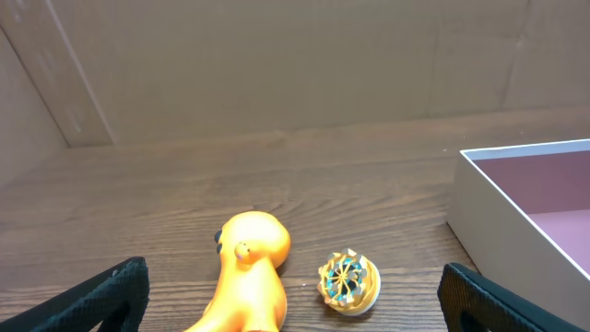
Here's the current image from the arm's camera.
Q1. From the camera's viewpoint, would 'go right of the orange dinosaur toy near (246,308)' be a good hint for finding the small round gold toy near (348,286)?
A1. yes

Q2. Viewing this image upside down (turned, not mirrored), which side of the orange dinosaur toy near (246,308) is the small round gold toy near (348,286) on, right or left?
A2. left

